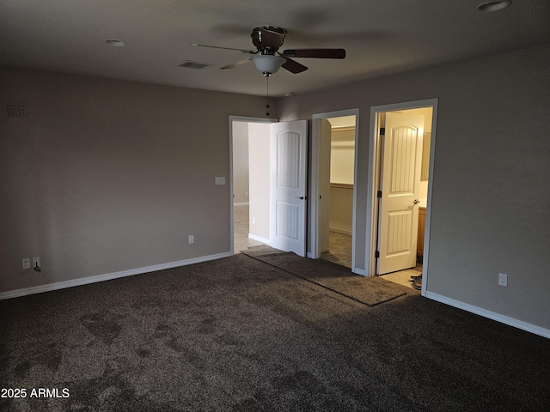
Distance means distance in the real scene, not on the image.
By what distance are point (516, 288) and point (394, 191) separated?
1.76 m

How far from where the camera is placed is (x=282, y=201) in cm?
582

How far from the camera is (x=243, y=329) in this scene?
324 centimetres

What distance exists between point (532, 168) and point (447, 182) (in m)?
0.76

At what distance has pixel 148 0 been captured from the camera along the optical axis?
2.16 meters

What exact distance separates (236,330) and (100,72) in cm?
317

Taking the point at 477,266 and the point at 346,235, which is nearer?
the point at 477,266

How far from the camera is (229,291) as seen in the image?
4133mm

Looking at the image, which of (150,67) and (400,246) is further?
(400,246)

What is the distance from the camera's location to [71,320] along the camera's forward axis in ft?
11.1

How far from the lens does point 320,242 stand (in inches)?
225

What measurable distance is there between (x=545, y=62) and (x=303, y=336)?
303cm

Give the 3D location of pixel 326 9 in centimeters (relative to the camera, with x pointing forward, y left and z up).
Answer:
(228, -32, 124)

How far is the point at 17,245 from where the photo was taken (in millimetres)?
3951

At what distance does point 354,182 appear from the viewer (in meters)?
4.73

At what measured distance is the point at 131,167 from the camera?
457cm

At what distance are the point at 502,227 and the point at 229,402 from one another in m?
2.81

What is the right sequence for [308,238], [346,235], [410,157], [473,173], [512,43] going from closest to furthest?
1. [512,43]
2. [473,173]
3. [410,157]
4. [308,238]
5. [346,235]

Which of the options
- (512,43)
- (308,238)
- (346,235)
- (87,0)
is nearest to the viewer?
(87,0)

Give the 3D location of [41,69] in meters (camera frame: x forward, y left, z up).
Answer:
(3.89, 2.52, 1.47)

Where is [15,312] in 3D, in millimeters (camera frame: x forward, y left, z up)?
(3574, 2570, -1053)

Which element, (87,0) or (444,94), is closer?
(87,0)

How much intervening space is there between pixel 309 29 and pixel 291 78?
1606 millimetres
